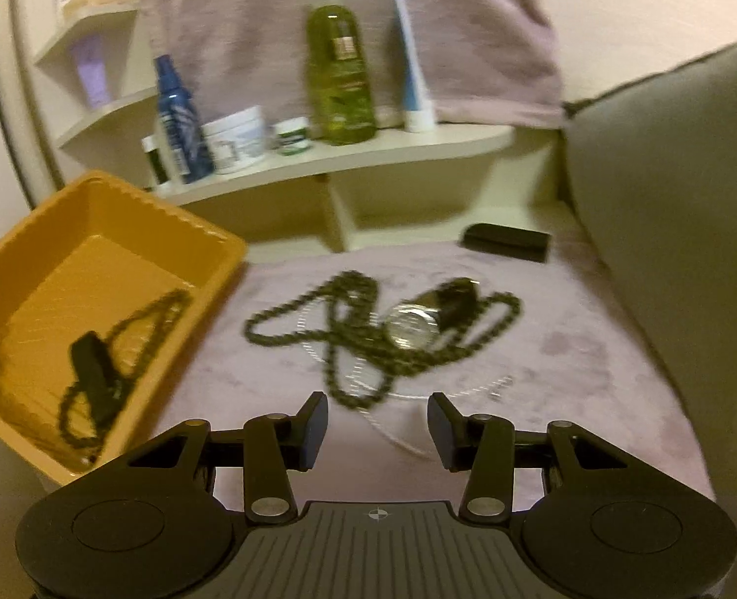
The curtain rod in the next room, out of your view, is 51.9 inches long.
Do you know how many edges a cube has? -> Yes, 12 edges
How far does the round-faced watch at (413, 324) lie from the point of view of this shot? Roughly is fine. Spell it out. -> twenty-three centimetres
Give the 3D distance separating the round-faced watch at (413, 324) and the spot at (506, 240). Roughly is fine. Spell it out. -> twelve centimetres
i need the depth for the grey-green cushion at (673, 194)
Roughly is fine. Spell it out. -> fifteen centimetres
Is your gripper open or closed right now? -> Open
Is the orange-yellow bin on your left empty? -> No, there is a dark object with a cord or strap inside it.
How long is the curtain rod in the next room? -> 51.9 inches
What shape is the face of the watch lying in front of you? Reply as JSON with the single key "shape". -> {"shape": "round"}
Has the spot at pixel (305, 394) got more than 40 centimetres of space between it and the camera? Reply YES or NO. -> NO
